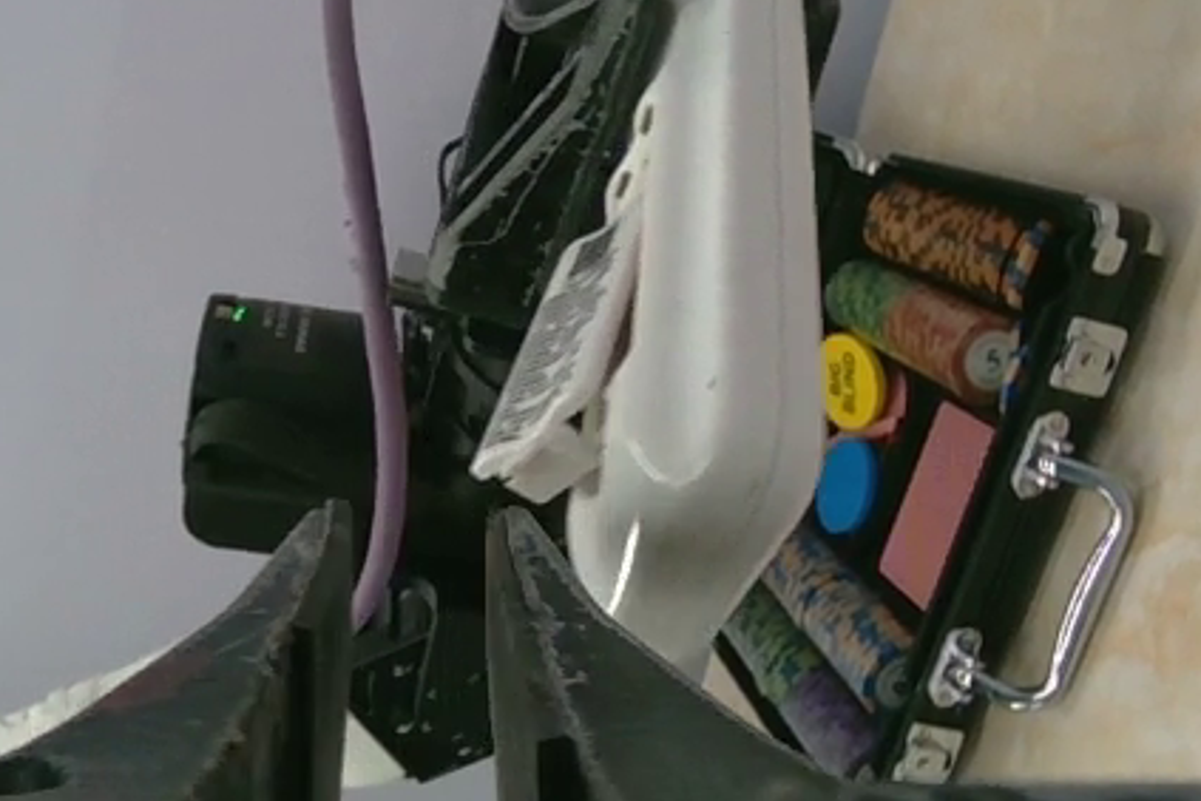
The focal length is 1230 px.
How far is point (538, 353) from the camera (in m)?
0.18
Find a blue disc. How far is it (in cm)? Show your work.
Location: (856, 487)
Edge pixels: (846, 441), (846, 532)
Span in the image = 532 - 441 = 91 px
Physical span ~ 4.8 cm
Distance = focal length * physical span / span in the image = 1230 * 4.8 / 91 = 64.9 cm
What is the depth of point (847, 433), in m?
0.66
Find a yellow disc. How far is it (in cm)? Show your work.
Location: (856, 373)
Edge pixels: (856, 339), (856, 430)
Span in the image = 430 - 339 = 91 px
Physical span ~ 4.7 cm
Distance = focal length * physical span / span in the image = 1230 * 4.7 / 91 = 63.5 cm
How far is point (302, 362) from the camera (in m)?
0.33
